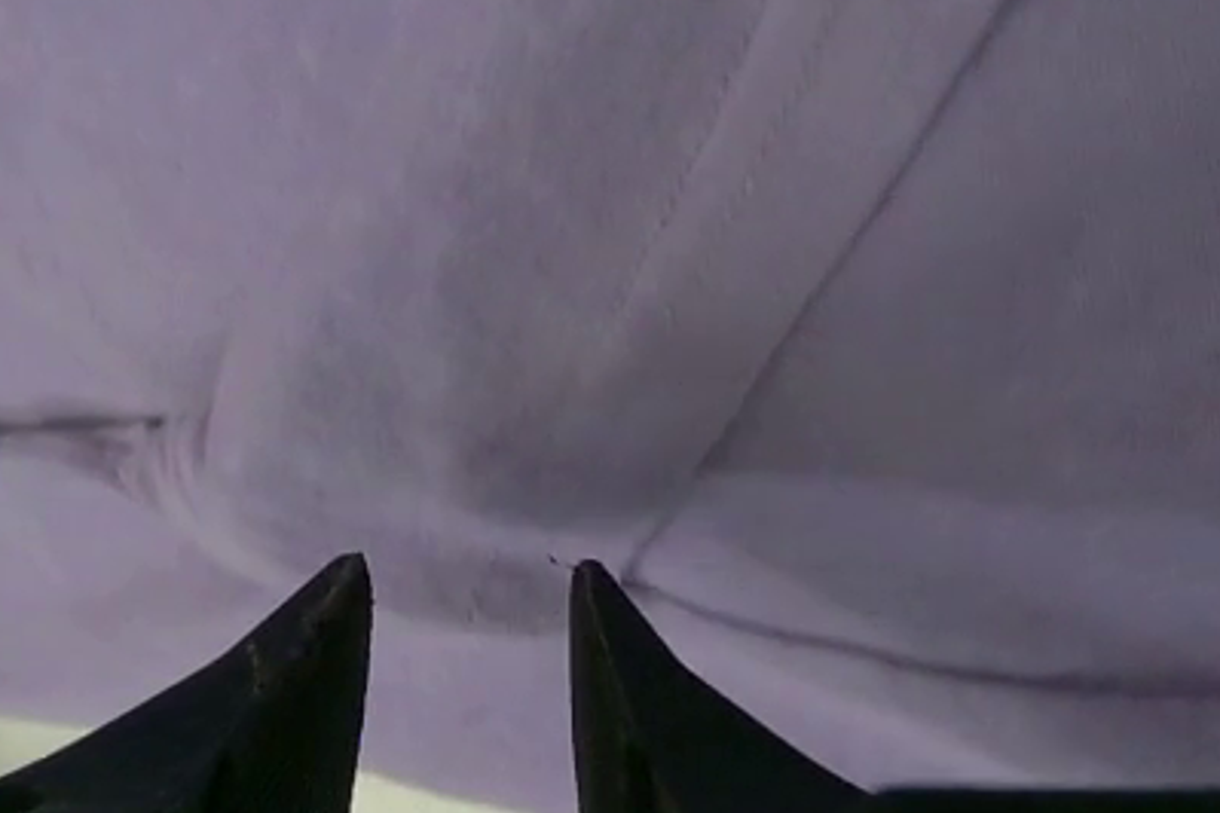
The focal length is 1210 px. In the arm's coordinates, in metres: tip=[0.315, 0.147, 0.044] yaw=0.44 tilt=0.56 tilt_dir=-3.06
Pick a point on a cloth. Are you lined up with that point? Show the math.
Cloth: pixel (842, 172)
Going straight down, the gripper lands at: (566, 469)
Offset right in the picture ~ 0.029 m
Offset up in the picture ~ 0.049 m
Picture right, in the arm's axes = (cos(yaw), sin(yaw)) = (cos(0.44), sin(0.44)) = (0.905, 0.426)
Picture up, in the arm's axes = (-sin(yaw), cos(yaw)) = (-0.426, 0.905)
Move = offset right * picture right + offset up * picture up = 0.029 * (0.905, 0.426) + 0.049 * (-0.426, 0.905) = (0.005, 0.057) m
Target = tip + move = (0.315, 0.147) + (0.005, 0.057) = (0.320, 0.204) m
Length of the move = sqrt(0.005**2 + 0.057**2) = 0.057 m
Lined up (within 0.02 m)? 0.057 >= 0.02, so no
